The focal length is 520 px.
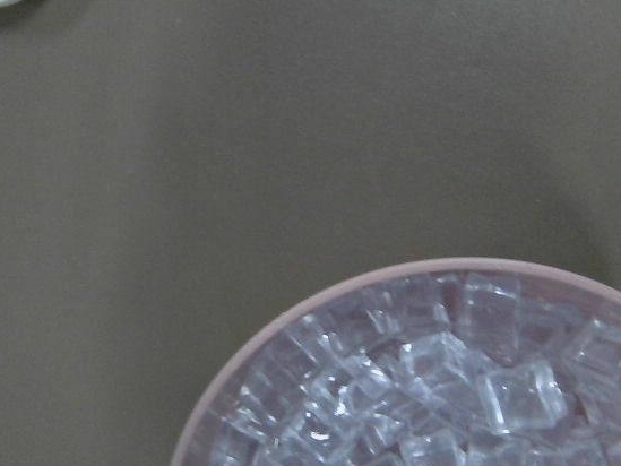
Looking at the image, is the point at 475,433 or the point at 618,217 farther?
the point at 618,217

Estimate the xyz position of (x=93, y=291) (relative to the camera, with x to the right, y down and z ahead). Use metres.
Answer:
(-0.113, 0.030, 0.273)

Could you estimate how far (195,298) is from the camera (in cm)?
26.9

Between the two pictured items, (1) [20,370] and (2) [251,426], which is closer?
(2) [251,426]

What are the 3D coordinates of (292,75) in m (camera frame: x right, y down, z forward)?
(-0.009, -0.076, 0.253)

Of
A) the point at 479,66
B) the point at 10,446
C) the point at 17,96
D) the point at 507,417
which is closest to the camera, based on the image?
the point at 507,417

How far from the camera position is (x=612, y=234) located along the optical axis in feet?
0.814

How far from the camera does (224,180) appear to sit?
262 mm

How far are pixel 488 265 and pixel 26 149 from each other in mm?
233

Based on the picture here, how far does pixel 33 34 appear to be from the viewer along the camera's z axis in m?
0.262

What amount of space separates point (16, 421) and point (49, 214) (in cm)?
11.7

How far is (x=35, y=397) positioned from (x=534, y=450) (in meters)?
0.250

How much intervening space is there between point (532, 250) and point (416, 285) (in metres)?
0.094

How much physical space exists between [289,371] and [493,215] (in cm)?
12.7

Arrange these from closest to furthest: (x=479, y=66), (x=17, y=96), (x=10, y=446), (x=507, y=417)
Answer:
(x=507, y=417), (x=479, y=66), (x=17, y=96), (x=10, y=446)

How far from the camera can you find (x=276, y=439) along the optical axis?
20.1 centimetres

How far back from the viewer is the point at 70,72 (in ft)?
0.861

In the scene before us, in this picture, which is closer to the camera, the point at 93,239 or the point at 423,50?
the point at 423,50

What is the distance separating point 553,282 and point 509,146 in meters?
0.104

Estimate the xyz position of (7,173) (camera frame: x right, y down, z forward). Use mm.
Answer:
(-156, -30, 271)

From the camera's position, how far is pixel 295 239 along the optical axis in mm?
262

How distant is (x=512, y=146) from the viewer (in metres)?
0.248

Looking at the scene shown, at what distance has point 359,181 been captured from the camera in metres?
0.256
